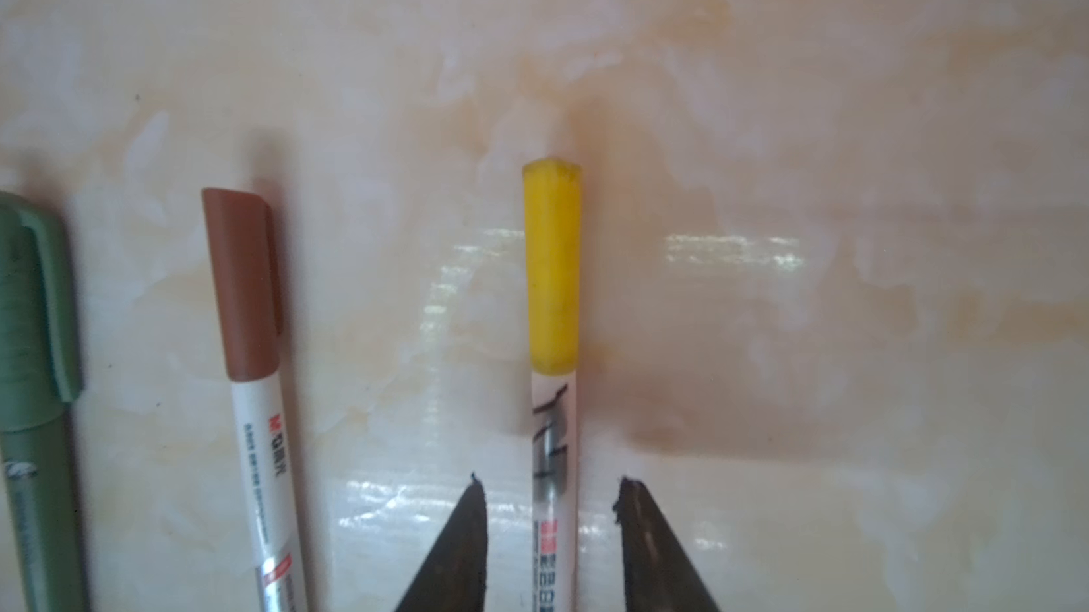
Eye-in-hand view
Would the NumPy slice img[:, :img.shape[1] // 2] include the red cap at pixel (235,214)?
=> yes
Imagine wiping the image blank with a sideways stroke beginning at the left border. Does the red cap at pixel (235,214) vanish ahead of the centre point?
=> yes
